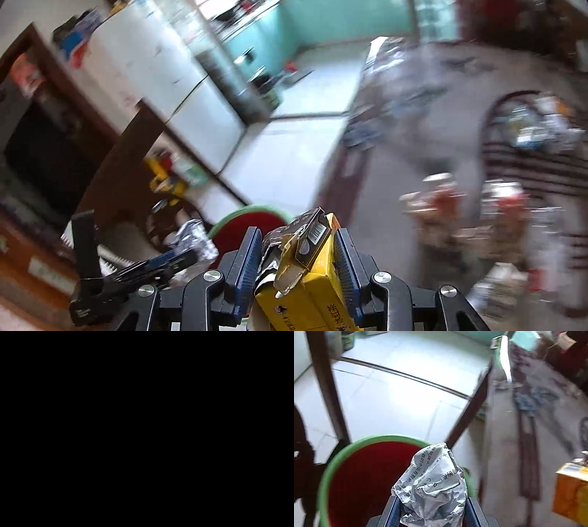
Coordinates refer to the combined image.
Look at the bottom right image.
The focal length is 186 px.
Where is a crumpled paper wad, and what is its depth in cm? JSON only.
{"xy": [432, 491], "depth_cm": 10.6}
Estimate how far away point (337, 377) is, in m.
1.242
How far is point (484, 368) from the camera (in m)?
1.823
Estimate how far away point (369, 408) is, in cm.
116.2
